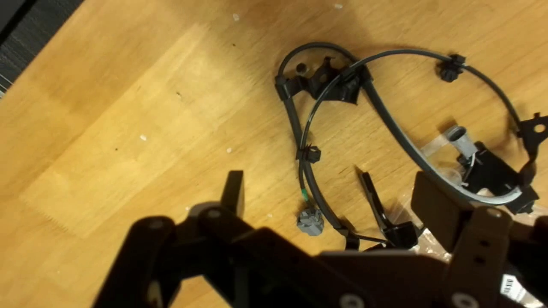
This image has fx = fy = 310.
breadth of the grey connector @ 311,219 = 3 cm
